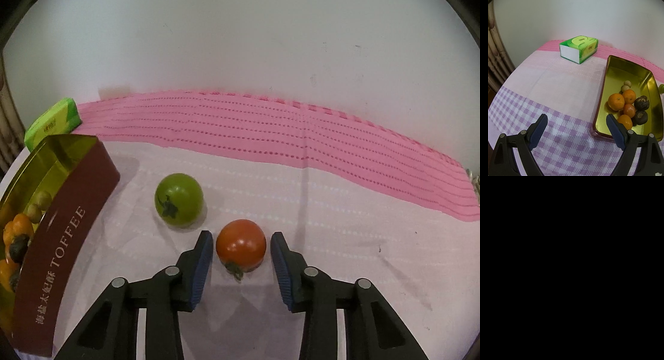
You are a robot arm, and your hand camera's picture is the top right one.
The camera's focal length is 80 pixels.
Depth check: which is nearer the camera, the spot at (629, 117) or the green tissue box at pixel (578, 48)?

When the spot at (629, 117) and the green tissue box at pixel (578, 48) are compared by distance to the camera, the closer is the spot at (629, 117).

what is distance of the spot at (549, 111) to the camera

From the viewpoint of this photo, the spot at (549, 111) is 0.18 meters away.

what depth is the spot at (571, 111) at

The spot at (571, 111) appears at a camera distance of 0.18 meters.

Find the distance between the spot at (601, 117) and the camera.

From the viewpoint of this photo, the spot at (601, 117) is 0.17 meters away.

